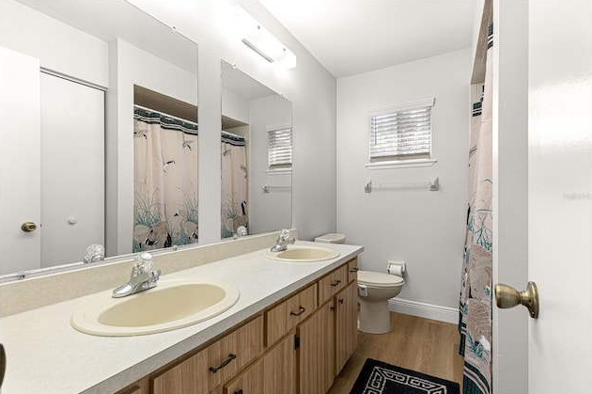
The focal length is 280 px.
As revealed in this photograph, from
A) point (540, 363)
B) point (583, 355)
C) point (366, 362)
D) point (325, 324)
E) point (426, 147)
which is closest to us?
point (583, 355)

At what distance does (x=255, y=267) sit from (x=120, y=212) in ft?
2.13

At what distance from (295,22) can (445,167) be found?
1815 millimetres

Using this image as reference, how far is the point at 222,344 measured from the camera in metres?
0.84

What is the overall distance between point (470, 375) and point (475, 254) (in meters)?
0.52

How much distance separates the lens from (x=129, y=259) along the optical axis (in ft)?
3.87

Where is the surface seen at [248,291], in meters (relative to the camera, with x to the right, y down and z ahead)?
(-0.18, 0.35, 1.05)

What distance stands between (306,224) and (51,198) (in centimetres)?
183

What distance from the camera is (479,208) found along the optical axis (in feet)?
4.09

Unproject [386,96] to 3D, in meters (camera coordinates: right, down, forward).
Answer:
(0.93, -1.03, 2.88)

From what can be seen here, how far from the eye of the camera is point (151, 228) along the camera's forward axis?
4.30ft

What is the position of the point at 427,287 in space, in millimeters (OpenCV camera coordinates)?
(1252, 861, 2689)

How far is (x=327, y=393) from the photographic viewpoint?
1.68m

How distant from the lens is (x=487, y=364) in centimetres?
109

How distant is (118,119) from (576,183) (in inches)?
55.1

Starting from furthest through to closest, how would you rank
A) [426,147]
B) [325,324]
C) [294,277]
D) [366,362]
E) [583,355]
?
[426,147] > [366,362] > [325,324] > [294,277] > [583,355]

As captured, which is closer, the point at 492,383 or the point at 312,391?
the point at 492,383

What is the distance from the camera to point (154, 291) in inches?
41.2

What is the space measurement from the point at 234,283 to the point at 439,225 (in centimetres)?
218

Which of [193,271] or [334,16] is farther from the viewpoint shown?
[334,16]

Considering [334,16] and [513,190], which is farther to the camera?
[334,16]

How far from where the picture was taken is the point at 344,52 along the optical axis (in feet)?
8.60

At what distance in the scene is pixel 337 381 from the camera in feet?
5.85
